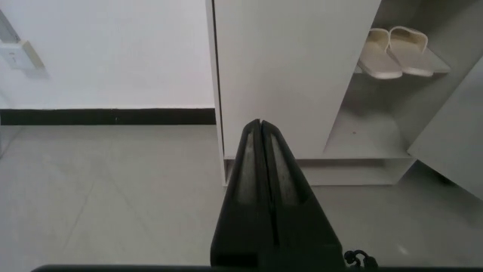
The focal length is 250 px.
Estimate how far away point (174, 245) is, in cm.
61.8
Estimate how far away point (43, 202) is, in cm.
69.8
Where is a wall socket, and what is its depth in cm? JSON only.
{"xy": [19, 54], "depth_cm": 68.3}
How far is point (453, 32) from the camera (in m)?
0.52
